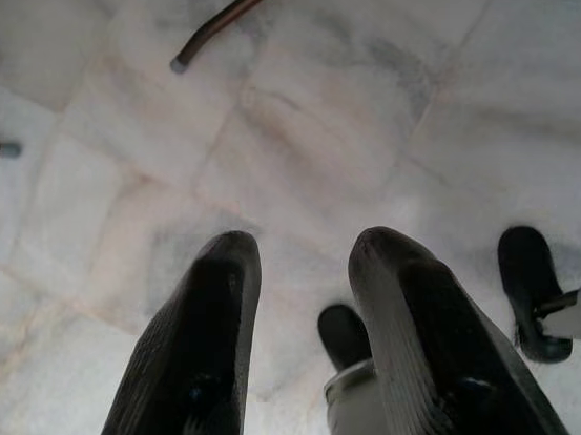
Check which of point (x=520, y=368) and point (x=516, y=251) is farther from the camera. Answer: point (x=516, y=251)
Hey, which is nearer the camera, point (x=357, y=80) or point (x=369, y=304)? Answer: point (x=369, y=304)
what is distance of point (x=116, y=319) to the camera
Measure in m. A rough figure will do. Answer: 0.70 m
